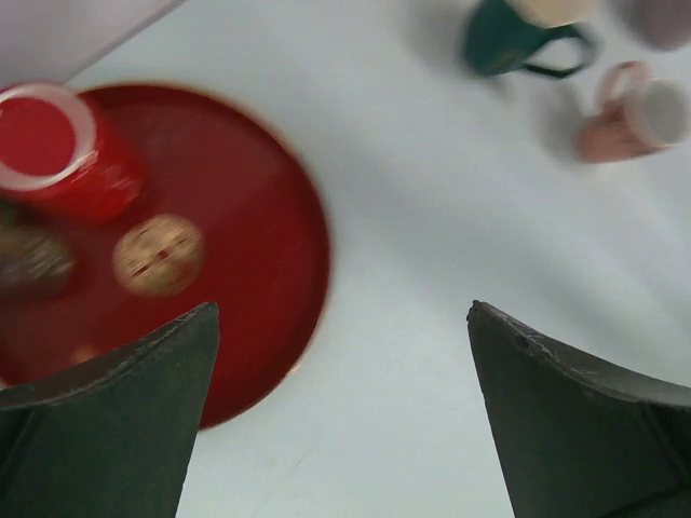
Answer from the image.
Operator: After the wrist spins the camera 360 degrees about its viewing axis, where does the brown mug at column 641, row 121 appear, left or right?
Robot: Right.
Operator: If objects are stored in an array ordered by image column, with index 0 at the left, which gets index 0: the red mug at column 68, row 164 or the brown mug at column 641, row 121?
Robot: The red mug.
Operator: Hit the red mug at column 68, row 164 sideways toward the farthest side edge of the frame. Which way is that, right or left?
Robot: Right.
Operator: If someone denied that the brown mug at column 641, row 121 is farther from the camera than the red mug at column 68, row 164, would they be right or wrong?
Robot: Wrong.
